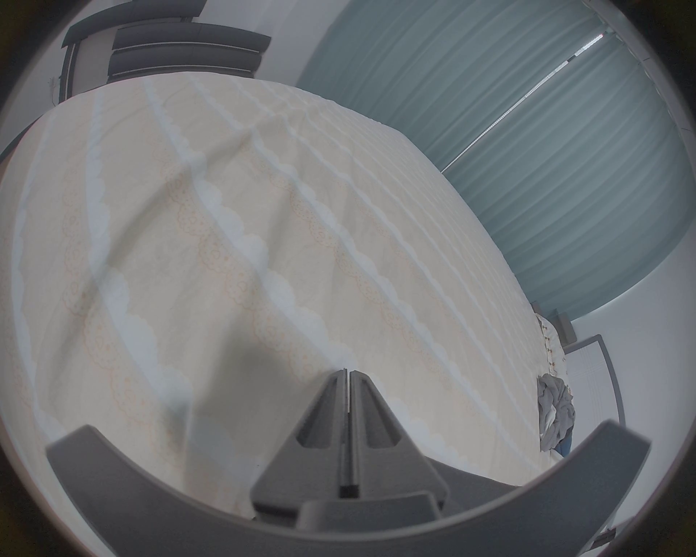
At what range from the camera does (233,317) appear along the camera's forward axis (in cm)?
8.8

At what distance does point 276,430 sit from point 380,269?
145mm

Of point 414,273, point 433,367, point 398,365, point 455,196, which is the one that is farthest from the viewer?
point 455,196

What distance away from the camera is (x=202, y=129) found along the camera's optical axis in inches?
5.02

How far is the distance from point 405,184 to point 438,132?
119.6 centimetres

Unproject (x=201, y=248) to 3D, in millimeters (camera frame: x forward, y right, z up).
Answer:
(92, -84, 17)

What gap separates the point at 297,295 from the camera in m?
0.12

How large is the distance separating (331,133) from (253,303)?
1.067ft

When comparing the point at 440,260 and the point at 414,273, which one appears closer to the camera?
the point at 414,273

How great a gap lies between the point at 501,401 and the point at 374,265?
291 mm

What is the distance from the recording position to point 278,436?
73mm

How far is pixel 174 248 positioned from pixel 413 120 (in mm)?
1613

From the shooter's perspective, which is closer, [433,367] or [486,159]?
[433,367]

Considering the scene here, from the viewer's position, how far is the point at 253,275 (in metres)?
0.10

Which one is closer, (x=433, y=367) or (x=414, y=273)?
(x=433, y=367)

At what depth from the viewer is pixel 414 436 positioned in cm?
11.0

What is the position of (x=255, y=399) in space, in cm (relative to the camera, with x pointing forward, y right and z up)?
(7.6, -4.4, -5.9)

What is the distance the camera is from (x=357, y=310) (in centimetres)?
13.6

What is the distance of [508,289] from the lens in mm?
530

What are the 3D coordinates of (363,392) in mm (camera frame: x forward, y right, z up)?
(74, 7, -50)

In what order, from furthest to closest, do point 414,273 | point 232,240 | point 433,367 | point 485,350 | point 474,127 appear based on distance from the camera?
point 474,127, point 485,350, point 414,273, point 433,367, point 232,240

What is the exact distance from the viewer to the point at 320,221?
0.16 m

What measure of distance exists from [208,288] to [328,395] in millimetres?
80
